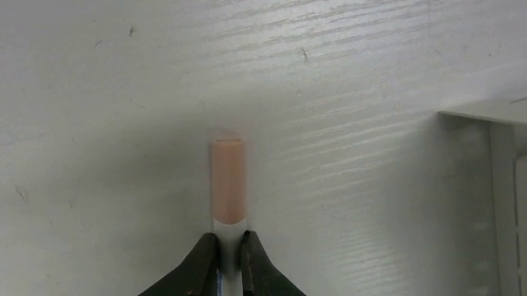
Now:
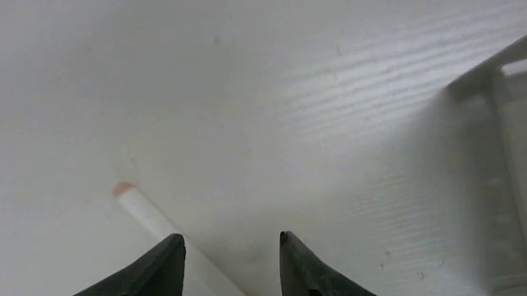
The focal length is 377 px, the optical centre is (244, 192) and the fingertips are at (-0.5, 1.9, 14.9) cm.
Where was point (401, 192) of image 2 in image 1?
[374, 240]
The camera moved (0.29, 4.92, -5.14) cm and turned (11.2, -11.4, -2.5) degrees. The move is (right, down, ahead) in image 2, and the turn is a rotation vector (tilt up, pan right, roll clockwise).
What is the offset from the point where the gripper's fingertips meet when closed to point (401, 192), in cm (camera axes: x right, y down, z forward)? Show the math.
Match in image 1: (374, 240)
Lens distortion: small
Corrected for the turn = (374, 240) rotated by (-11.2, 11.4, 2.5) degrees = (471, 335)
Disparity in y = 335 − 192 = 143 px
Pixels from centre = 335 − 192 = 143 px
Depth = (focal length × move down − pixels from centre × move ahead) / disparity = (377 × 4.92 − 143 × (-5.14)) / 143 = (1854.84 − (-735.02)) / 143 = 2589.86 / 143 = 18.1 cm
Right of the camera = (x − centre x) × depth / focal length = (401 − 244) × 18.1 / 377 = 7.5 cm
Down from the camera = (y − centre y) × depth / focal length = (192 − 192) × 18.1 / 377 = 0.0 cm
From the fingertips = (right, down, depth) − fingertips = (7.5, 0.0, 18.1) − (-0.5, 1.9, 14.9) = (8.0, -1.9, 3.2) cm
Would closing now pinch that exact spot? no
